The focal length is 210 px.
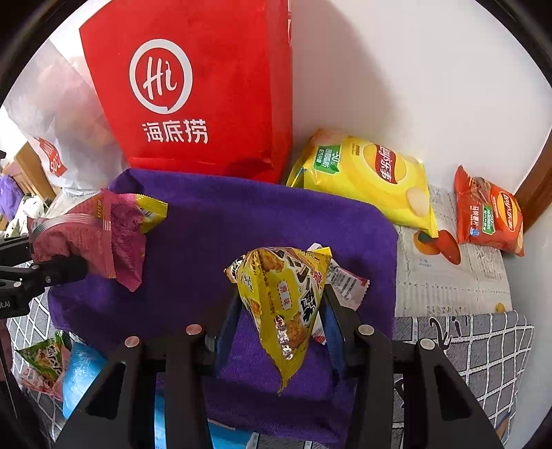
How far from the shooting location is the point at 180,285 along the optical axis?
179mm

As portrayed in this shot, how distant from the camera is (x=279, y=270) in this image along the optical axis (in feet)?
0.280

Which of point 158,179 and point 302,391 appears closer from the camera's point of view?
point 302,391

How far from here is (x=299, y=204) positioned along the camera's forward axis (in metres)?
0.208

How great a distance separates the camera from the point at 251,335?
15.4cm

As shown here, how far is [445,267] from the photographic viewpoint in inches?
7.67

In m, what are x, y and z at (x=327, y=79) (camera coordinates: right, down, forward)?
(0.057, -0.188, 0.203)

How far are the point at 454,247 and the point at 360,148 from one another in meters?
0.182

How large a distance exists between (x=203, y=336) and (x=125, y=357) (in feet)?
0.110

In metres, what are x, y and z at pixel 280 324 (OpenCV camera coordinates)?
(0.000, 0.036, 0.080)

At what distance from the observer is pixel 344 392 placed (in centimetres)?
11.1

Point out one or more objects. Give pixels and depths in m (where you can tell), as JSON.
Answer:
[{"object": "yellow chips bag", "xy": [366, 179], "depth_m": 0.211}, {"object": "blue pack", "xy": [80, 369]}, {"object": "checked cloth", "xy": [482, 359]}, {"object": "yellow pack", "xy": [279, 294], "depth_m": 0.083}, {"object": "printed paper", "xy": [449, 276], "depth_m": 0.188}, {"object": "red bag", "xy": [192, 90], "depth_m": 0.142}]

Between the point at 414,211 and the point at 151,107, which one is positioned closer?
the point at 151,107

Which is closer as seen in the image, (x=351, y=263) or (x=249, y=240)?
(x=351, y=263)

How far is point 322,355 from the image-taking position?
5.47 inches

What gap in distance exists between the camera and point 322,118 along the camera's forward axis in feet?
0.816

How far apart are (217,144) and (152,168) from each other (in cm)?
11.9

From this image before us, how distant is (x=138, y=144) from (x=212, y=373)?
10.59 inches
